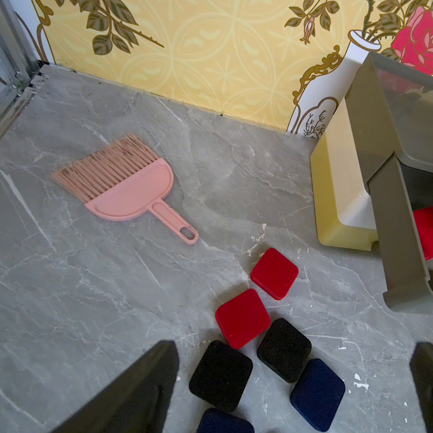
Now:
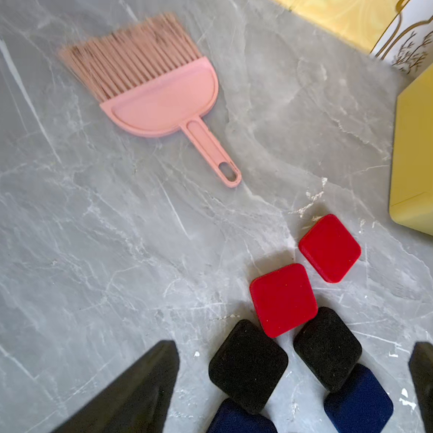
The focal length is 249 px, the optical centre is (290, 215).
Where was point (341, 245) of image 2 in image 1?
[282, 269]
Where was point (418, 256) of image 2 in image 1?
[348, 267]
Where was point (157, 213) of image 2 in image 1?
[135, 274]
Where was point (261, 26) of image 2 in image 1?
[201, 129]
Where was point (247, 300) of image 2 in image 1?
[214, 326]
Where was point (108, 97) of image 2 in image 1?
[91, 198]
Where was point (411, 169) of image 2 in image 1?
[324, 204]
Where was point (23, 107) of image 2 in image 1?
[25, 217]
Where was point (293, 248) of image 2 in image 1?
[246, 280]
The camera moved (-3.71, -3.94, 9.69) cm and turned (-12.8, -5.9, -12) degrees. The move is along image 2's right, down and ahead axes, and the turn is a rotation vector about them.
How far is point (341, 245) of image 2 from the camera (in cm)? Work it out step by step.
Same point in image 1: (282, 269)
Lens distortion: small
With the camera's turn undone = (282, 269) rotated by (12.8, 5.9, 12) degrees = (302, 213)
Shift in x = 302 − 341 = -39 px
Pixels from centre = 302 − 290 = 12 px
Depth = (focal length × move right − pixels from centre × move ahead) ÷ shift = (249 × (-3.71) − 12 × 9.69) ÷ (-39) = (-923.79 − 116.28) ÷ (-39) = -1040.07 ÷ (-39) = 26.7 cm
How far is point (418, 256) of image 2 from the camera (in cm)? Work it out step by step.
Same point in image 1: (348, 267)
Lens distortion: small
With the camera's turn undone = (348, 267) rotated by (12.8, 5.9, 12) degrees = (367, 225)
Shift in x = 367 − 418 = -51 px
Pixels from centre = 367 − 290 = 77 px
Depth = (focal length × move right − pixels from centre × move ahead) ÷ shift = (249 × (-3.71) − 77 × 9.69) ÷ (-51) = (-923.79 − 746.13) ÷ (-51) = -1669.92 ÷ (-51) = 32.7 cm
